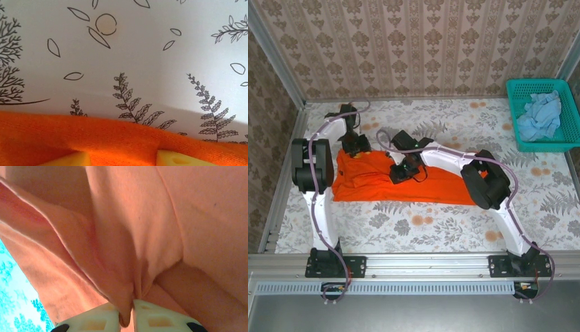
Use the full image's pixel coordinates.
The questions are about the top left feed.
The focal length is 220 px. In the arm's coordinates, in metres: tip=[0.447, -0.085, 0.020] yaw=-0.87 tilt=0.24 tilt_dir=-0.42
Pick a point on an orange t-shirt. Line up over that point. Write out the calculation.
Orange t-shirt: pixel (4, 141)
Where the gripper would land: (123, 159)
Gap right in the image ≈ -0.043 m
Gap up in the image ≈ 0.017 m
Image right, in the arm's axes = (cos(yaw), sin(yaw)) = (cos(-0.87), sin(-0.87)) = (0.645, -0.764)
Image up, in the arm's axes = (-sin(yaw), cos(yaw)) = (0.764, 0.645)
Move = gap right · image right + gap up · image up = -0.043 · (0.645, -0.764) + 0.017 · (0.764, 0.645) = (-0.015, 0.044) m
Target = tip + move = (0.447, -0.085) + (-0.015, 0.044) = (0.432, -0.041) m
Length of the move = √((-0.015)² + 0.044²) = 0.046 m
Already lined up (within 0.02 m)? 0.046 ≥ 0.02, so no
